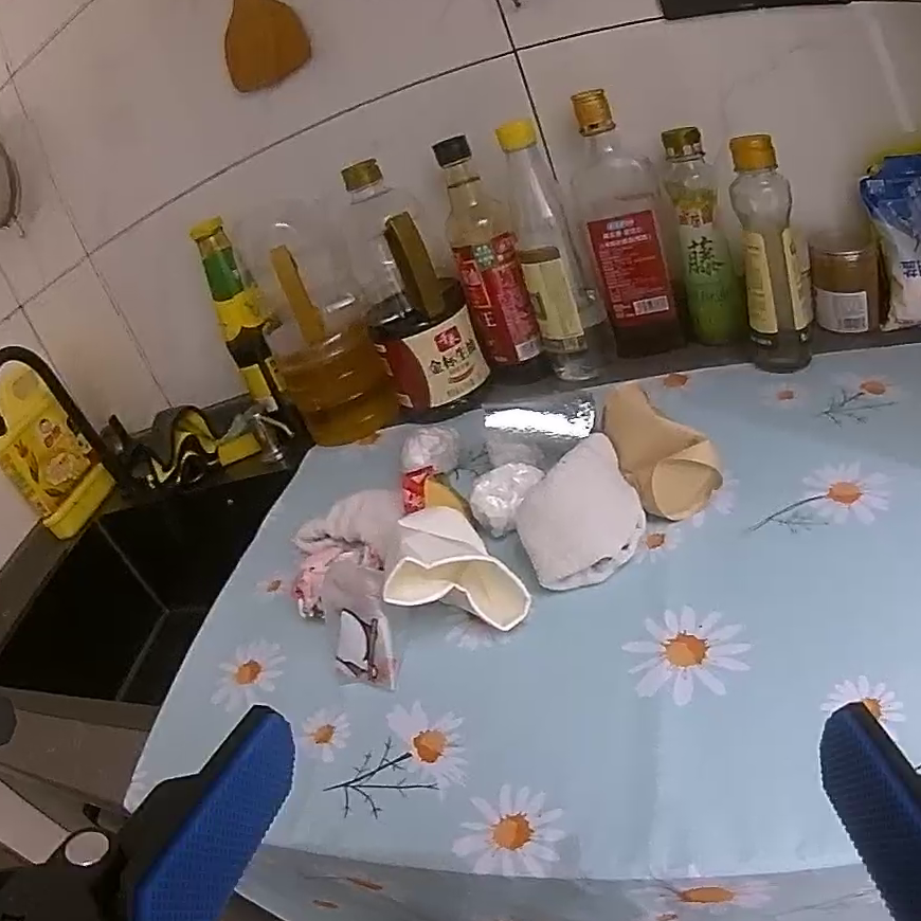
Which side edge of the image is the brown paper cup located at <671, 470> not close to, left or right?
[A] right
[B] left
B
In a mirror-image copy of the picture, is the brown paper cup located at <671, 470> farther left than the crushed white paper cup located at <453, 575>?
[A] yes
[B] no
A
